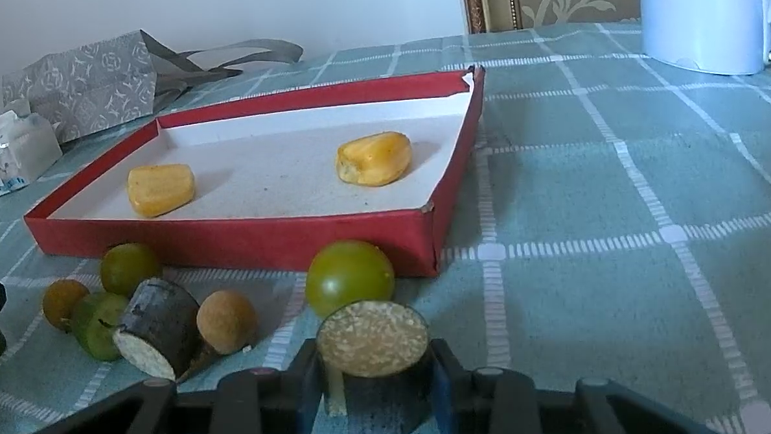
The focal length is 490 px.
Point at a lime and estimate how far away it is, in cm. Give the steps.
Pixel: (347, 270)
Edge pixels: (306, 285), (390, 263)
Size in pixels = sqrt((390 - 306)**2 + (285 - 263)**2) = 87 px
True size ~ 3.4 cm
Distance = focal length * true size / size in pixels = 490 * 3.4 / 87 = 19.1 cm
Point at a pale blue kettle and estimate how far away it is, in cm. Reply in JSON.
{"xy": [711, 12], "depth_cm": 34.9}
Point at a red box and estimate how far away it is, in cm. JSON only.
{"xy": [95, 197], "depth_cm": 37.1}
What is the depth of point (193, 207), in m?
0.324
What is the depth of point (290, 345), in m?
0.196
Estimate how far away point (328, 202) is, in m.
0.288
